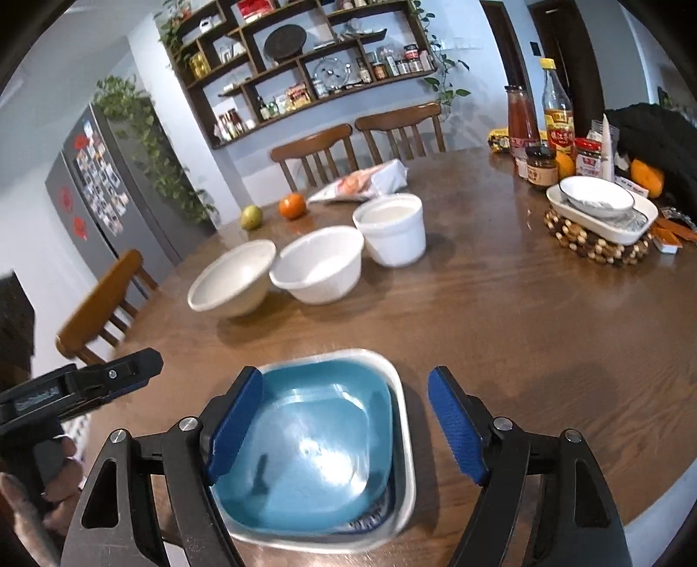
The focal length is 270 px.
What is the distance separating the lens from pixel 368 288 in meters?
0.305

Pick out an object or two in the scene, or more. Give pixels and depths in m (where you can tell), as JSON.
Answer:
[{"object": "white rectangular dish", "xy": [402, 441], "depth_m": 0.154}, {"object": "beaded trivet", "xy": [597, 248]}, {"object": "blue plate", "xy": [314, 441], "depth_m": 0.177}]

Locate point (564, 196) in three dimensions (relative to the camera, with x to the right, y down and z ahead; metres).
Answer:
(0.268, -0.124, 0.230)

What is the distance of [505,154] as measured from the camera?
519mm

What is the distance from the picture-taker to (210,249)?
0.674 m

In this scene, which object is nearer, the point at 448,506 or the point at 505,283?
the point at 448,506

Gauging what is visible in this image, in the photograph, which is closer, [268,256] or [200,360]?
[200,360]

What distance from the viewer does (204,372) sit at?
290 millimetres

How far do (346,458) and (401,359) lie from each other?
0.309 ft

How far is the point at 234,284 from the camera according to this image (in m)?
0.388

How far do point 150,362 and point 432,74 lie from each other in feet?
5.193

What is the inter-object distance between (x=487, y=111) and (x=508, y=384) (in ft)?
5.342

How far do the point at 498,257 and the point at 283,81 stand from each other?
1.495 meters

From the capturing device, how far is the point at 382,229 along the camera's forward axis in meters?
0.283

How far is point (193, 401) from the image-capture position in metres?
0.256

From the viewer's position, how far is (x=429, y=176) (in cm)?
52.6

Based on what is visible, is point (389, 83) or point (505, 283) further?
point (389, 83)

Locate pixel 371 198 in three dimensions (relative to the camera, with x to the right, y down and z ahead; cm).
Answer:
(4.7, -18.8, 48.2)
